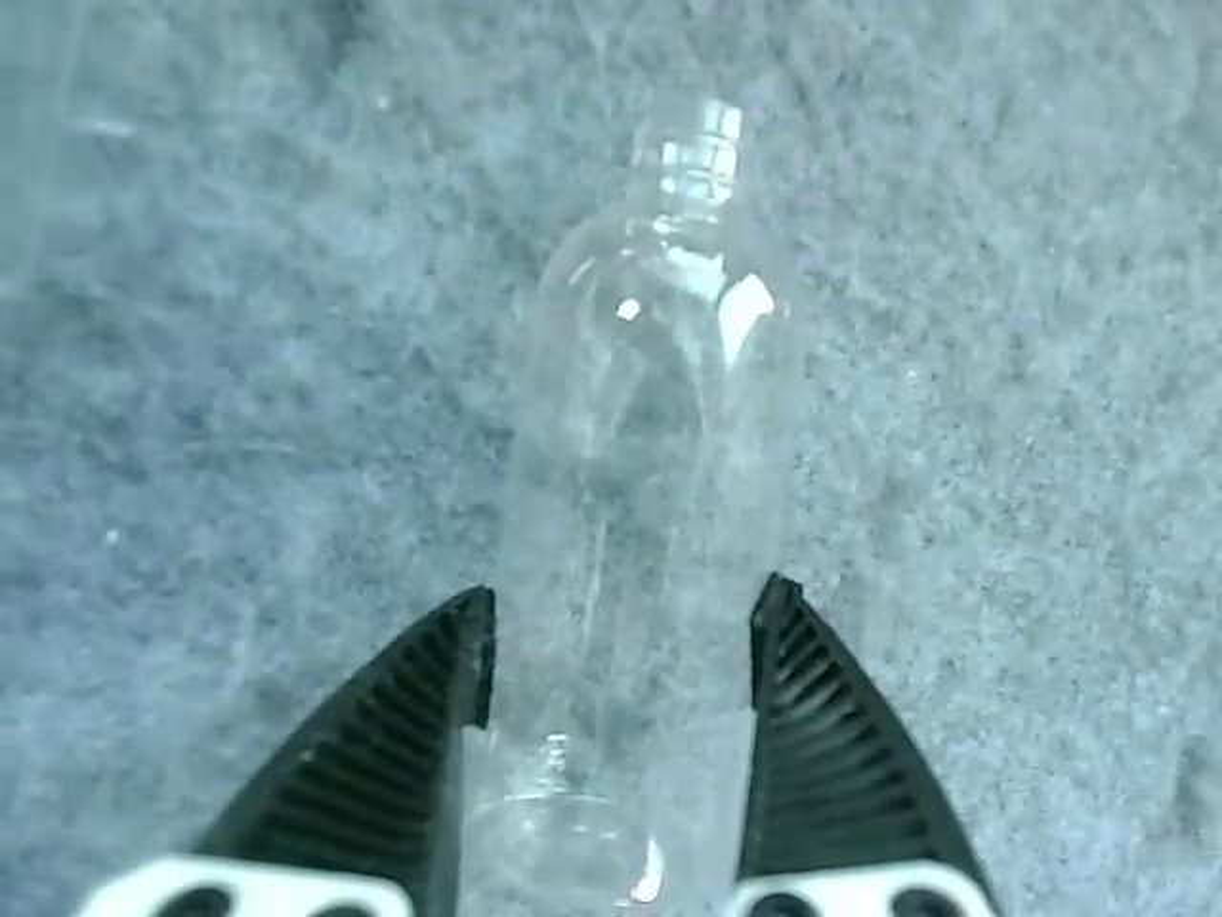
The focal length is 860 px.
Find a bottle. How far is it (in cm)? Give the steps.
Location: (652, 457)
Endpoints: (504, 495), (779, 529)
Span in the image = sqrt((779 - 504)^2 + (529 - 495)^2) = 277 px
True span ≈ 4.8 cm
Distance from the camera = focal length * true span / span in the image = 860 * 4.8 / 277 = 14.9 cm
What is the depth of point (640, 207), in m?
0.142
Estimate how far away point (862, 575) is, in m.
0.163
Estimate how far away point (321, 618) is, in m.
0.129
